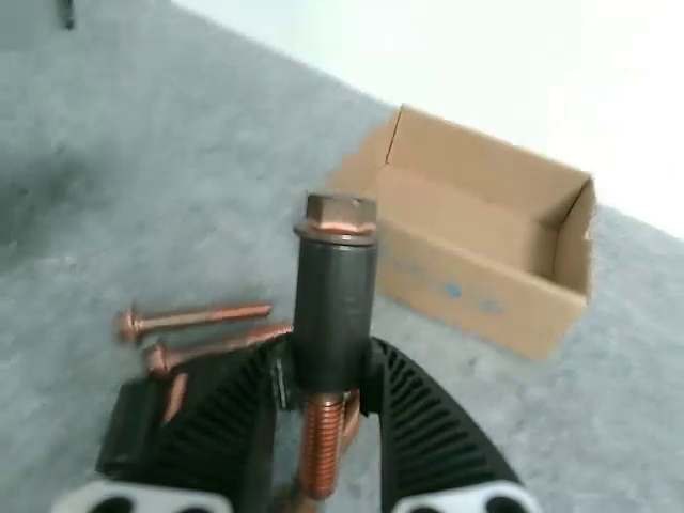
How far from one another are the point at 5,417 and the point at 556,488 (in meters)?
0.235

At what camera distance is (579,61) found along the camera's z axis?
38.5cm

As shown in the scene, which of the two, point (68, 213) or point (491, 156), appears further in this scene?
point (491, 156)

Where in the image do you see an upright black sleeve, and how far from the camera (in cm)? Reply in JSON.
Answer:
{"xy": [335, 310], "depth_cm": 10.5}

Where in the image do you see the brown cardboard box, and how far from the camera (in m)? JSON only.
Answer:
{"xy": [470, 289], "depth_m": 0.249}

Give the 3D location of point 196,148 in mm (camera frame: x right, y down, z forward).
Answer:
(-118, -81, 358)

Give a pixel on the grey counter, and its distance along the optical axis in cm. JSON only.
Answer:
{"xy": [128, 160], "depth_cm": 33.1}

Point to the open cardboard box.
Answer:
[481, 246]

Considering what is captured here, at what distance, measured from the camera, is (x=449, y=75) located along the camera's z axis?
444 mm

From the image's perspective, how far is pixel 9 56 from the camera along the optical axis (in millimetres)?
402

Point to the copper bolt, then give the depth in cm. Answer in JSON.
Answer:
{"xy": [340, 214], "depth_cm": 10.2}

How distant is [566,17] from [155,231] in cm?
34.2

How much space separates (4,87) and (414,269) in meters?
0.347

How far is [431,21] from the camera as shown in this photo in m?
0.431

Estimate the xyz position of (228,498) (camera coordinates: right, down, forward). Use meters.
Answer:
(-0.020, 0.037, 0.075)

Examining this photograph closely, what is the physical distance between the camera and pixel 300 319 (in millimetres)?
110

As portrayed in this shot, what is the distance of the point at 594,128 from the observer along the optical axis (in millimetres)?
401

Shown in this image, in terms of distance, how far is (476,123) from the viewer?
0.451m

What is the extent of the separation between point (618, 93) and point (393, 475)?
1.300 feet

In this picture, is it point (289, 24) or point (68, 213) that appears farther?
point (289, 24)

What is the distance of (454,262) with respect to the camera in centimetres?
24.4

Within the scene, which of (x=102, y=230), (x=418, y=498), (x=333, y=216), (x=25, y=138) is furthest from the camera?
(x=25, y=138)
